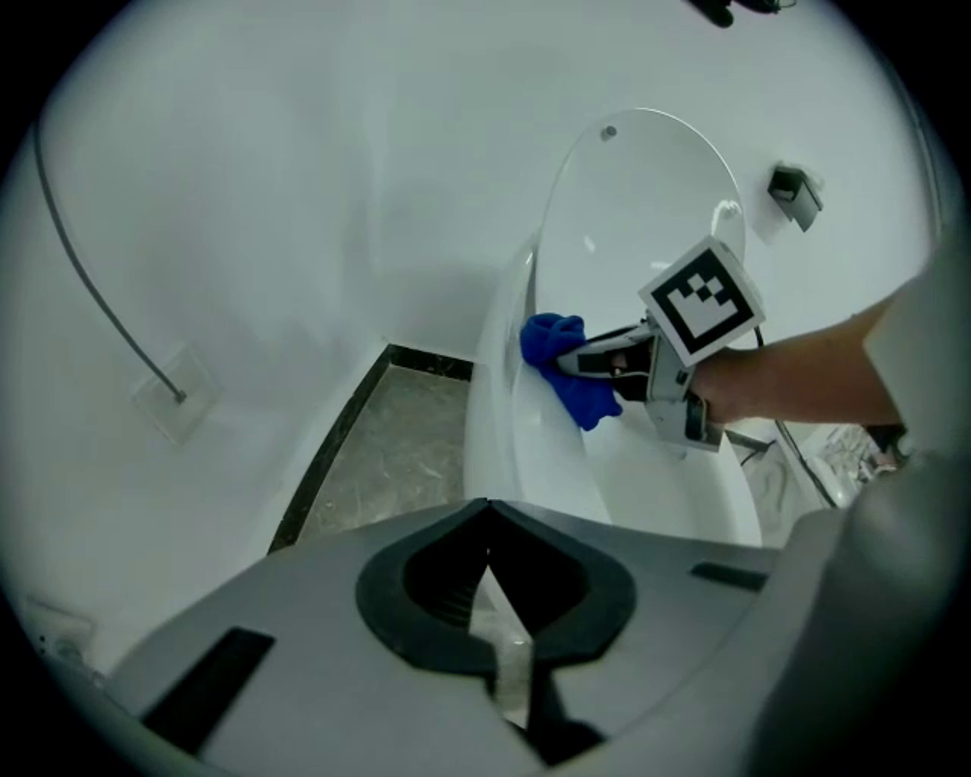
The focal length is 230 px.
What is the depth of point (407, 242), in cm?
54.7
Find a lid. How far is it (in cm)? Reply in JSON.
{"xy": [609, 228], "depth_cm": 25.9}
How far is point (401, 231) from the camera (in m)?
0.528
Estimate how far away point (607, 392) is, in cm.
22.6
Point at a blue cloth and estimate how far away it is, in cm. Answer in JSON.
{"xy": [548, 336], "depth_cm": 22.4}
